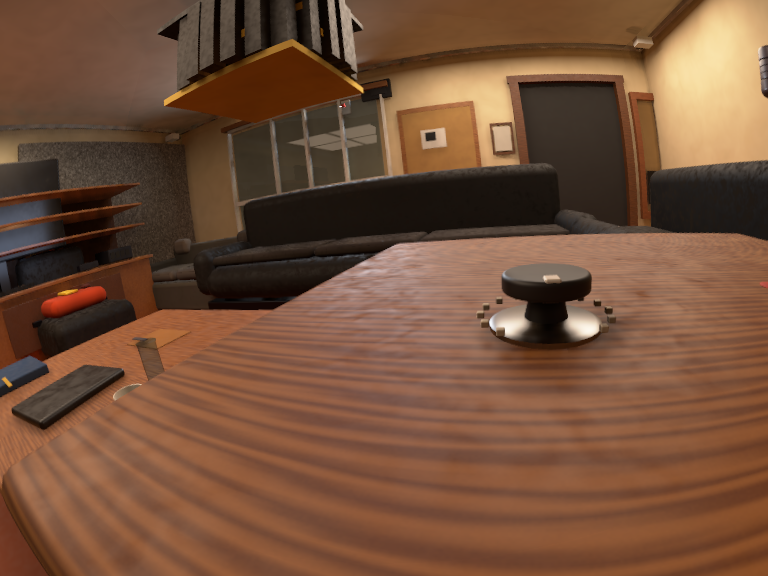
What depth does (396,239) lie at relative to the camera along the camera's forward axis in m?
2.812

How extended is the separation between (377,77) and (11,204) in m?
4.970

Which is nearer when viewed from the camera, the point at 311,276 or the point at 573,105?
the point at 311,276

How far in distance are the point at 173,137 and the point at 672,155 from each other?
761.0 cm

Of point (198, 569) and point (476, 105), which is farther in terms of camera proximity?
point (476, 105)

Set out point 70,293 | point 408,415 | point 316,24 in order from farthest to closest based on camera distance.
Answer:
point 70,293 > point 316,24 > point 408,415

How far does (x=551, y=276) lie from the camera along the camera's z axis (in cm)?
21.9

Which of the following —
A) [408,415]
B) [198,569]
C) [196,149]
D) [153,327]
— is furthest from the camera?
[196,149]

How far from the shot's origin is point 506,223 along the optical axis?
3.134 meters

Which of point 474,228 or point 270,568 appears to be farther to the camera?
point 474,228

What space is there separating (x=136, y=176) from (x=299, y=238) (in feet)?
11.596

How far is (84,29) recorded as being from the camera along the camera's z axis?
164.4 cm

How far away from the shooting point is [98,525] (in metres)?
0.085

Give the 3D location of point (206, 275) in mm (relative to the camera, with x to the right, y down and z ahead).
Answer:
(-1857, -131, 3351)

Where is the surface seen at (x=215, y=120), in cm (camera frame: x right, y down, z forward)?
(-302.9, -301.1, 531.2)

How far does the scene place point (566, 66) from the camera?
140.74 inches

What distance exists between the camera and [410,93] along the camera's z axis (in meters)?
4.312

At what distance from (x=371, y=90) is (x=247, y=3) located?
3048mm

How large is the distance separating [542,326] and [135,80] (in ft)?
16.125

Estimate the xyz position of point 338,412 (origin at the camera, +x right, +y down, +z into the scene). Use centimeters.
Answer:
(-2.4, 6.5, 17.4)

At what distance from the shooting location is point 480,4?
8.852 ft

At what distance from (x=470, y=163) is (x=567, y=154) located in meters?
1.332

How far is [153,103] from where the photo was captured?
3870 millimetres
